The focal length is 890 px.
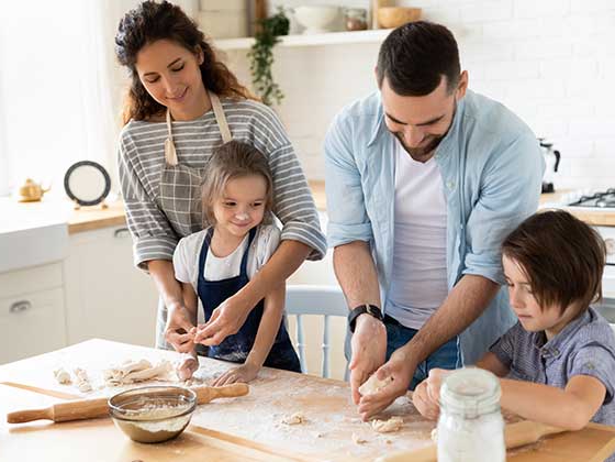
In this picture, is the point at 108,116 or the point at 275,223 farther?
the point at 108,116

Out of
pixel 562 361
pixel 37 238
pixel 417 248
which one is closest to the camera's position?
pixel 562 361

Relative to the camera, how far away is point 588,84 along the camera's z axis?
3770 mm

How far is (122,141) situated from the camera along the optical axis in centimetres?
221

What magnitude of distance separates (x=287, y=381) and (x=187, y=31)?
0.83 meters

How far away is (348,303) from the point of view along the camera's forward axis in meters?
1.97

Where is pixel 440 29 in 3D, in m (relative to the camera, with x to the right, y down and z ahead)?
(0.26, -0.39, 1.71)

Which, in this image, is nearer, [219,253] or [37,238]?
[219,253]

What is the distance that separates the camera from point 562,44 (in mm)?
3799

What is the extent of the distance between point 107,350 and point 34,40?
2418mm

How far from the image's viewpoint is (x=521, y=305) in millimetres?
1722

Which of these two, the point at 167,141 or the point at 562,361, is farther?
the point at 167,141

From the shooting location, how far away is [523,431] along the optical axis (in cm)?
146

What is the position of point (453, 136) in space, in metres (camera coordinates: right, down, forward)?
(0.31, -0.20, 1.88)

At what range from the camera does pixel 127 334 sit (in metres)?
3.68

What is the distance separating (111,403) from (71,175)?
231 cm

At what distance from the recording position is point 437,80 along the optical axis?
5.46 ft

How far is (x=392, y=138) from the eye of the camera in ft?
6.48

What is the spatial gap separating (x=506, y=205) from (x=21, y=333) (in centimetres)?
202

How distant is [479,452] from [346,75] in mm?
3504

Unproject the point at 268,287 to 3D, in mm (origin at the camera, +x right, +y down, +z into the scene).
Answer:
(-86, 125, 1981)

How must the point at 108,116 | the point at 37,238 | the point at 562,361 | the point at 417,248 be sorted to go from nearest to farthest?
1. the point at 562,361
2. the point at 417,248
3. the point at 37,238
4. the point at 108,116

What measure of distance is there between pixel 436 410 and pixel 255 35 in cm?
325
